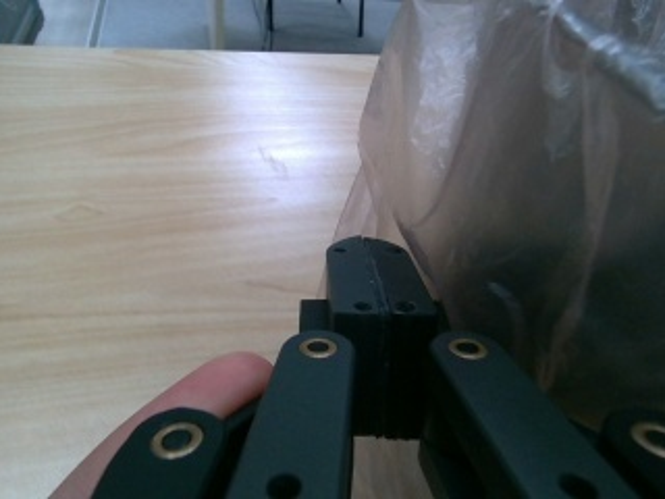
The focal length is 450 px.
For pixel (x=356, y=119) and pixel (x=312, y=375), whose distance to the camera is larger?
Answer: pixel (x=356, y=119)
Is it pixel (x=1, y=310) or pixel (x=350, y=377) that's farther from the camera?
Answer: pixel (x=1, y=310)
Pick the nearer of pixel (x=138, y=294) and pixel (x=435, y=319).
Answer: pixel (x=435, y=319)
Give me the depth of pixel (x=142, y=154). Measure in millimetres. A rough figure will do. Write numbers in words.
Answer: two hundred sixty-three millimetres
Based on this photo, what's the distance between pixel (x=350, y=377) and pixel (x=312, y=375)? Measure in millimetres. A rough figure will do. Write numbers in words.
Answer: five millimetres
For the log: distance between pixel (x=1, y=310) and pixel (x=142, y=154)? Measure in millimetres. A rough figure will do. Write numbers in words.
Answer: one hundred seventeen millimetres
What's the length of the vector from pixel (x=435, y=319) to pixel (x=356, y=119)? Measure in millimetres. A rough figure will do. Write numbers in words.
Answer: two hundred sixty-eight millimetres
